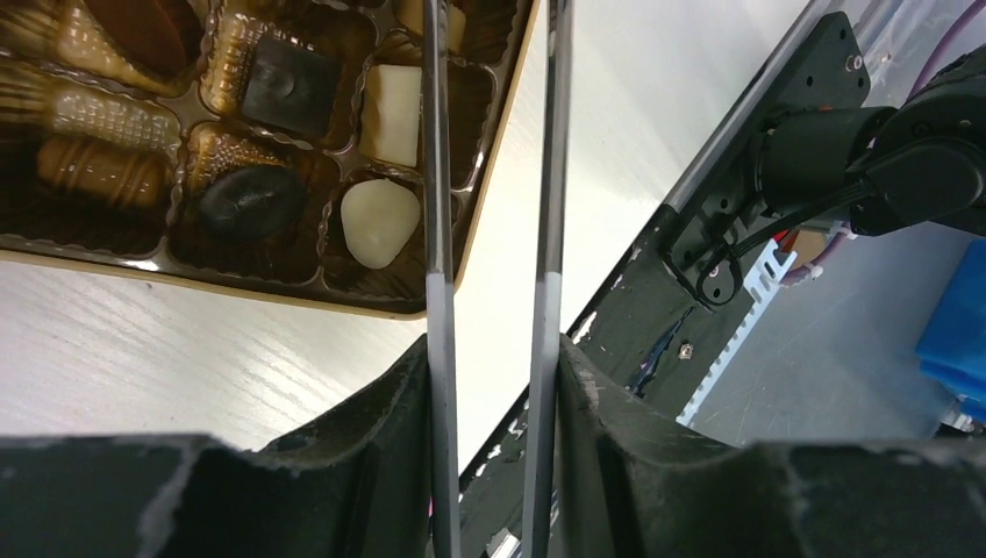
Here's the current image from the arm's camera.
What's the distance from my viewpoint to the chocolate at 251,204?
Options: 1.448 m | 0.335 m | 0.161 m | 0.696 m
0.161 m

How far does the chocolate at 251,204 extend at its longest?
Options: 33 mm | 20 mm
33 mm

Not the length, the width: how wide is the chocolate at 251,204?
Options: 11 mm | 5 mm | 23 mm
23 mm

